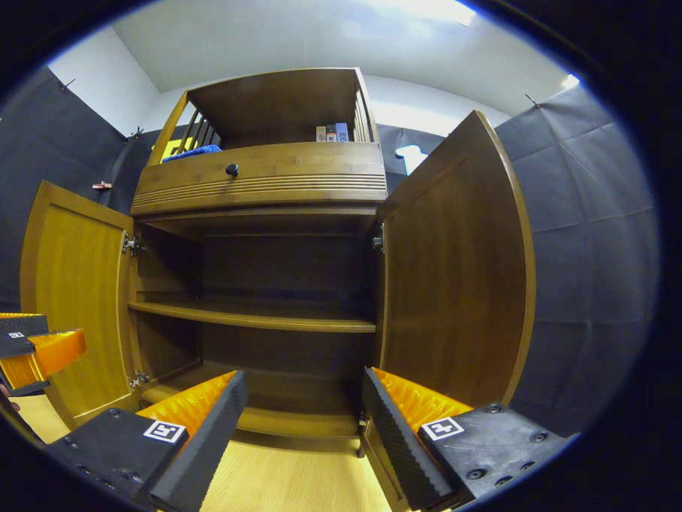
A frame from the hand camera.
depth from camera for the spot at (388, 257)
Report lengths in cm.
Estimated at 37.2 centimetres.

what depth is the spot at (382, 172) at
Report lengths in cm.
That's 41.7 centimetres.

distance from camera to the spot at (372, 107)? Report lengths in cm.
It's roughly 48.3 centimetres from the lens.

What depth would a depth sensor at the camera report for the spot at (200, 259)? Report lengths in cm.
About 72.2 centimetres from the camera.

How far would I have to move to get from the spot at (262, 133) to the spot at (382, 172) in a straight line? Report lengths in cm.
Estimated: 72.0 centimetres.

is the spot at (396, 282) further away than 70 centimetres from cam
No

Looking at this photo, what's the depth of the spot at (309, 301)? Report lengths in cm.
About 71.3 centimetres from the camera.

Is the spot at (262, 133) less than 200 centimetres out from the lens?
Yes

